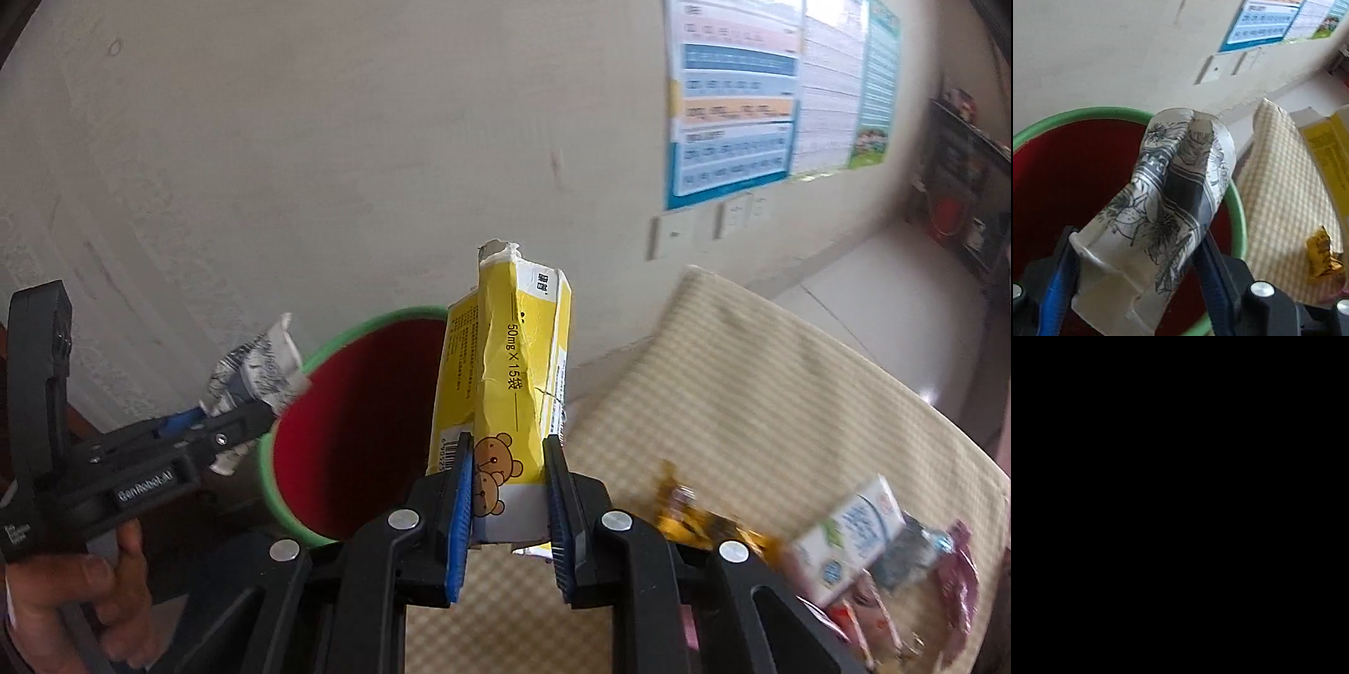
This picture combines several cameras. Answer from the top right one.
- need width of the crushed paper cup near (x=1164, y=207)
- 0.034 m
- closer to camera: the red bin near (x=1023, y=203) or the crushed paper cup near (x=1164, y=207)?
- The crushed paper cup
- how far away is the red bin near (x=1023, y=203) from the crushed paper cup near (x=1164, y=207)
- 0.265 m
